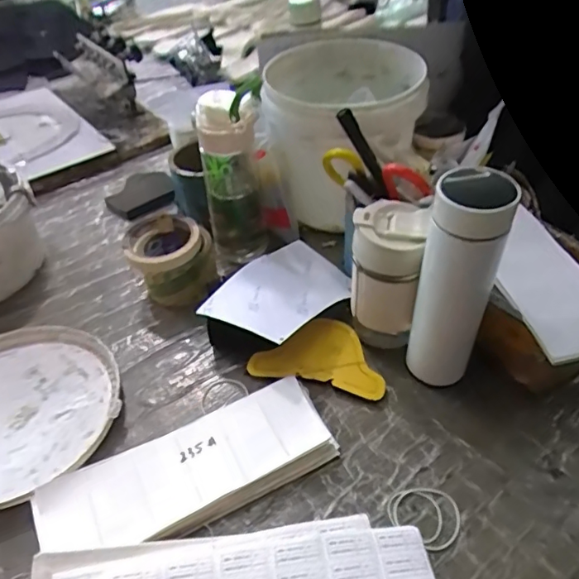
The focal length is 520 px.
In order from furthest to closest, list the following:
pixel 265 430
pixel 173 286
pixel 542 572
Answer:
pixel 173 286 > pixel 265 430 > pixel 542 572

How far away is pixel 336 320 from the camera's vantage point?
23.86 inches

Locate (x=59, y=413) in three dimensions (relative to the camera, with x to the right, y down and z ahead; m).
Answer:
(-0.241, 0.129, 0.543)

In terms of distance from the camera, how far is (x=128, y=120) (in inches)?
39.54

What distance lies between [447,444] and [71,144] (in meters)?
0.788

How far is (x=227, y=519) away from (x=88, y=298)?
34.9 centimetres

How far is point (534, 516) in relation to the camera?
1.468 ft

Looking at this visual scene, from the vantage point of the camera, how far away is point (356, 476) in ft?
1.585

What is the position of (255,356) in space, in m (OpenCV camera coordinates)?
(-0.038, 0.074, 0.572)

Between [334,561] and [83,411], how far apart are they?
0.295 meters

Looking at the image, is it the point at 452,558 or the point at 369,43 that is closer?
the point at 452,558

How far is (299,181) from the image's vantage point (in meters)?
0.691

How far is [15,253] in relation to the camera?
2.171ft

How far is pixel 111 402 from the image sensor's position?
1.777 ft

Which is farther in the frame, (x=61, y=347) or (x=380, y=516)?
(x=61, y=347)

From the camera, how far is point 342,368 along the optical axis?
1.831ft

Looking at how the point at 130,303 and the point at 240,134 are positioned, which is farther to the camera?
the point at 130,303

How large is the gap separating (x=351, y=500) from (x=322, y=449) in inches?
2.02

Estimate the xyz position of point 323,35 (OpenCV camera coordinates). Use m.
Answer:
(0.046, -0.344, 0.701)

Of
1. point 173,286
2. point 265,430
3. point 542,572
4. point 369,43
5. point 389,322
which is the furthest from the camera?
point 369,43

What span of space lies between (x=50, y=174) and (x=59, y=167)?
20mm

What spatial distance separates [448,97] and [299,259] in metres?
0.378

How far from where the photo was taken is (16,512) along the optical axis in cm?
47.4
